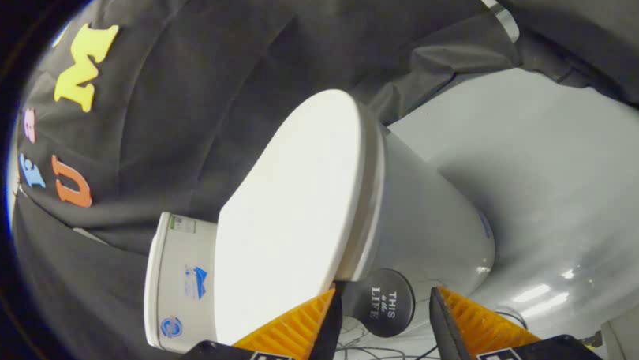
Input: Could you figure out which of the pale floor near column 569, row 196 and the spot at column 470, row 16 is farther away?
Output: spot at column 470, row 16
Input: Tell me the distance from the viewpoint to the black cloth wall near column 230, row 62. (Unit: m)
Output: 0.745
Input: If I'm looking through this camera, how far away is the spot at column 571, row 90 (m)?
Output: 0.342
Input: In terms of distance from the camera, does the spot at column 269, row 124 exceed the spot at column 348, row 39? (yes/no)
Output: Yes
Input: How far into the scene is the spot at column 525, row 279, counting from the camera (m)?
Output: 0.312
